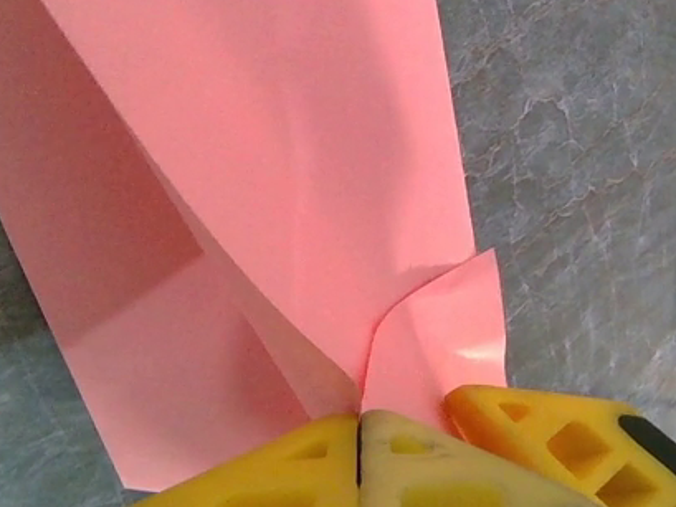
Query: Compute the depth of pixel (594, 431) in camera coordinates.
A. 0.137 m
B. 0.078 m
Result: A
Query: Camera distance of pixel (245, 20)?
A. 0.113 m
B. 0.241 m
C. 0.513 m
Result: A
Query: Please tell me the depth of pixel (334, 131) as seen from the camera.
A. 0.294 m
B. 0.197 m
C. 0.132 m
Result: C
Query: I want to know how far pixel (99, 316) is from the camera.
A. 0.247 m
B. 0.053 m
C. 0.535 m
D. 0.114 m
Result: D
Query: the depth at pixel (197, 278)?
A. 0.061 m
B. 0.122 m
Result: B
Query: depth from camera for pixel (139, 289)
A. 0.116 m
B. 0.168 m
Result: A
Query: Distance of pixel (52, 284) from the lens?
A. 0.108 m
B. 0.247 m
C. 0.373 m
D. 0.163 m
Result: A
